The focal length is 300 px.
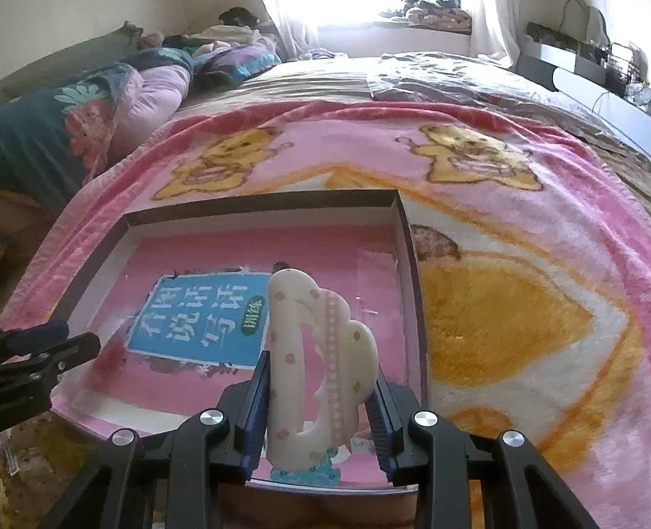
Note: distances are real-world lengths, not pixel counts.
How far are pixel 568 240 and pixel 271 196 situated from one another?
0.303 meters

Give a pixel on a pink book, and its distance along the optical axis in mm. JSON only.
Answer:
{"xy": [203, 258], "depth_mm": 267}

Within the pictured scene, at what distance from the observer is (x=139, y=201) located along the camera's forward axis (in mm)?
392

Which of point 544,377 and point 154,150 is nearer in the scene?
point 544,377

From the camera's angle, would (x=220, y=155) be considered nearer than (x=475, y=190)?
No

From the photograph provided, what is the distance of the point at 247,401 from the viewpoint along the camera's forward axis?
79 millimetres

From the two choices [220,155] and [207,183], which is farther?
[220,155]

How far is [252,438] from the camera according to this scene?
0.067m

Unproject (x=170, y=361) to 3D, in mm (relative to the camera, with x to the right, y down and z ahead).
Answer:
(-113, 69, 189)

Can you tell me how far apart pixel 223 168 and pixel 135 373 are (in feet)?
1.050

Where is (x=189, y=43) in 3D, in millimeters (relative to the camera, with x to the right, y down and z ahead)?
(-872, -1484, 1427)

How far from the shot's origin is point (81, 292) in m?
0.225

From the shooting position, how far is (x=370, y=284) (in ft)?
0.737

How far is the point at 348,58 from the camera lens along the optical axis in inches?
48.65

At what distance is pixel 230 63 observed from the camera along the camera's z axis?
3.203 feet

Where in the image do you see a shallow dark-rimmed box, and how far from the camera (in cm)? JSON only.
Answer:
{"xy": [267, 199], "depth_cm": 27.1}

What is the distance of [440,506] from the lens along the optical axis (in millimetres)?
41

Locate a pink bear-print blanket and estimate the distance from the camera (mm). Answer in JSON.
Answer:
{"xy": [541, 333], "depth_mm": 174}

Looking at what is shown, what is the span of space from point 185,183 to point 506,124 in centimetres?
56.5

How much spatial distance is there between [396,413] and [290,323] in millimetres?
53
